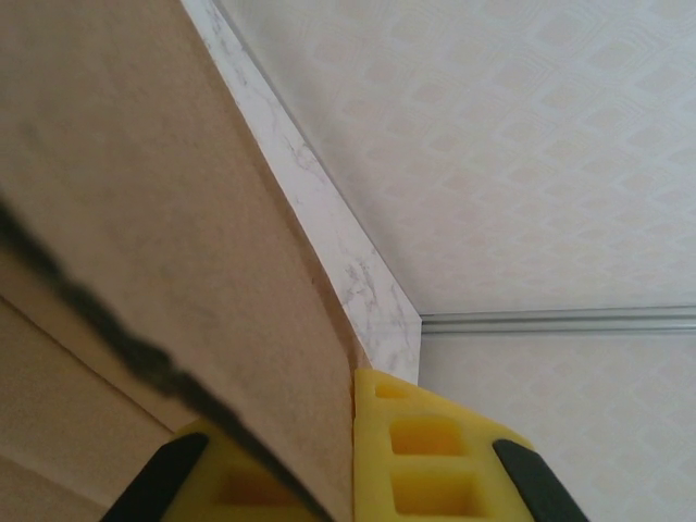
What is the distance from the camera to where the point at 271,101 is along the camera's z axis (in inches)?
14.40

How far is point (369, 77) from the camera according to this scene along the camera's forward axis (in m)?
0.38

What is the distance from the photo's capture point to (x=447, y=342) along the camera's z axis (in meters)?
0.80

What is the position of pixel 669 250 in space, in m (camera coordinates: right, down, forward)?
(0.404, -0.011, 0.527)

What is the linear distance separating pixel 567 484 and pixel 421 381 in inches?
10.68

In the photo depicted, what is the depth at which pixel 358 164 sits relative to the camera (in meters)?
0.48

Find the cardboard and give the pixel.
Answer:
[129,219]

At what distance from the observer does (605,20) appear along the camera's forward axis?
0.30m

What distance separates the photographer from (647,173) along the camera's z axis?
0.42m

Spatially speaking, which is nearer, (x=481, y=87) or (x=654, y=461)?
(x=481, y=87)

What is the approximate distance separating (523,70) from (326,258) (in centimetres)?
24.4

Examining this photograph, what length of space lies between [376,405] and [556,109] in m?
0.38

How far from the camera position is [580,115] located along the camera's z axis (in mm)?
373

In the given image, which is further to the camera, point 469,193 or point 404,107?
point 469,193

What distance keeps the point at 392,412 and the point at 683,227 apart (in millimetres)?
561

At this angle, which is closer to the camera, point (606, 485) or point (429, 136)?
point (429, 136)

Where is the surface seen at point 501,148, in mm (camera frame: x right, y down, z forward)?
(155, -110, 422)

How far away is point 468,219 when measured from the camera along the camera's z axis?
536mm
